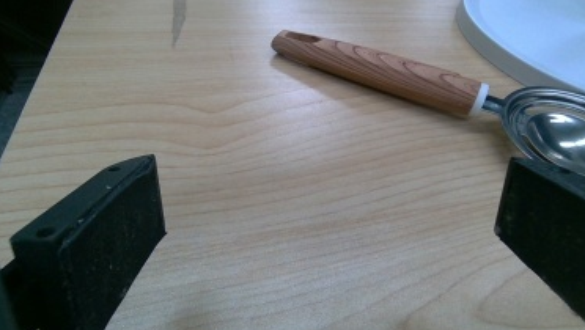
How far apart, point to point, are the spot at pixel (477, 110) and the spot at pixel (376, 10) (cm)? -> approx 13.5 centimetres
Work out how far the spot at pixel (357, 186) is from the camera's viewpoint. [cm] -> Estimated at 14.9 centimetres.
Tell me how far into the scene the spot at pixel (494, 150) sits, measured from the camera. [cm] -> 16.9 centimetres from the camera.
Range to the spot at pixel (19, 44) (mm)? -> Approximately 1076 millimetres.
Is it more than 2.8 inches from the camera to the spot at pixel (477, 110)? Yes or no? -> Yes.
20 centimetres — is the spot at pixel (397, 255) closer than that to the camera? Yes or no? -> Yes.
